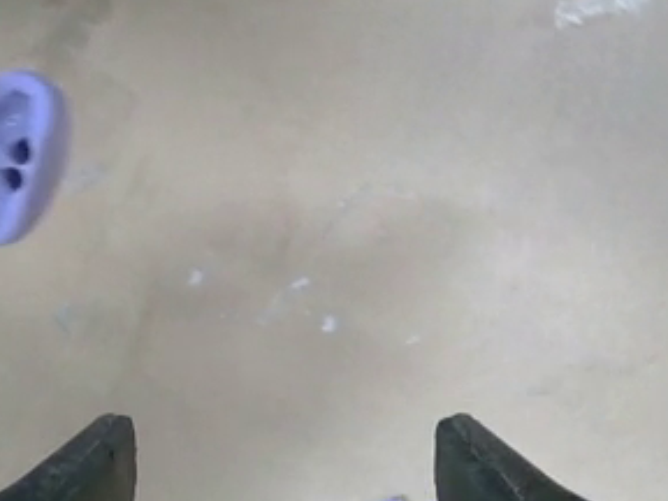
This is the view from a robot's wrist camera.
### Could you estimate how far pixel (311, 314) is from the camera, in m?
About 0.374m

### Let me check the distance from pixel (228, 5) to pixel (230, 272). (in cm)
About 11.8cm

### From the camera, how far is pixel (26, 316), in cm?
About 45.8cm

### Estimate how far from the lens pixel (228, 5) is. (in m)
About 0.412m

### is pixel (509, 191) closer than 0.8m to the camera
Yes

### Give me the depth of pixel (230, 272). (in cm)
About 39.7cm

